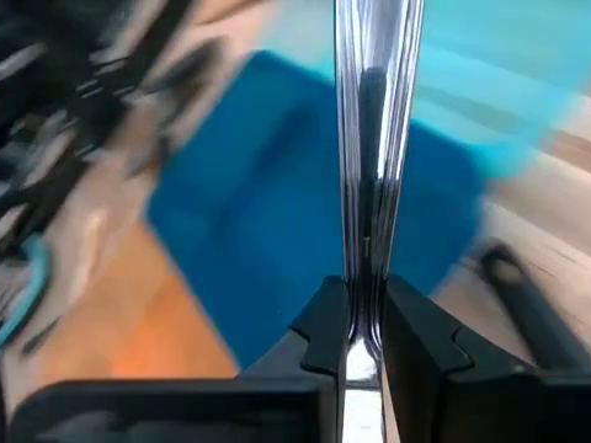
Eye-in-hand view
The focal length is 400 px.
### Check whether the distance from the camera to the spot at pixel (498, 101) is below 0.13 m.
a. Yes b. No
b

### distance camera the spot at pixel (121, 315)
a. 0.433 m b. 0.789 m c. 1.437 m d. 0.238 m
a

